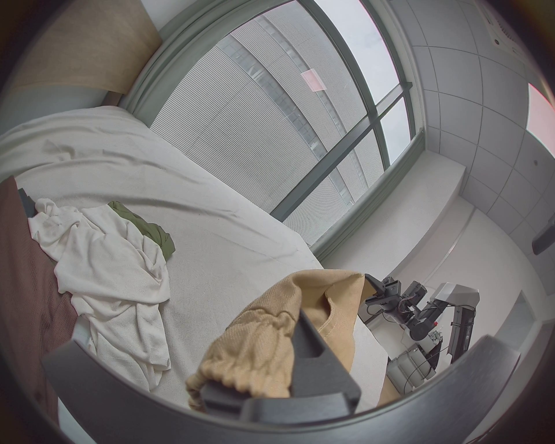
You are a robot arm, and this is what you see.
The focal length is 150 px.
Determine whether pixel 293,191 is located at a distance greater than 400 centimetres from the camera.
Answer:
No.
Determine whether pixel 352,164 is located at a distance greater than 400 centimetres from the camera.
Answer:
No.
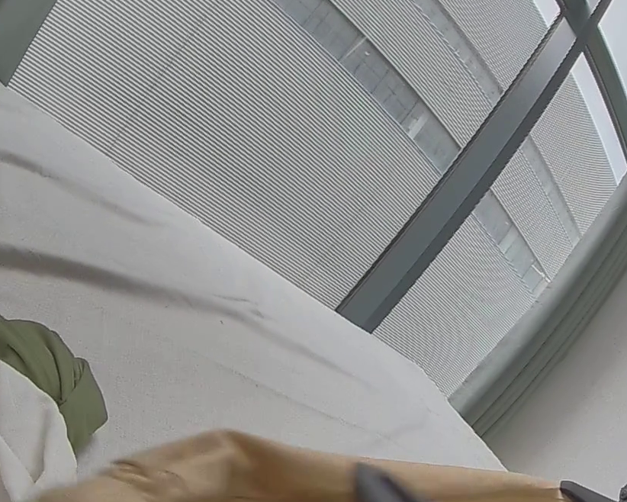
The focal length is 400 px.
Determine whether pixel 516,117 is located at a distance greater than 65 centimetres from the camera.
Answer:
Yes.
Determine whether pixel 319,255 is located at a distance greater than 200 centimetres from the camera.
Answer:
No.
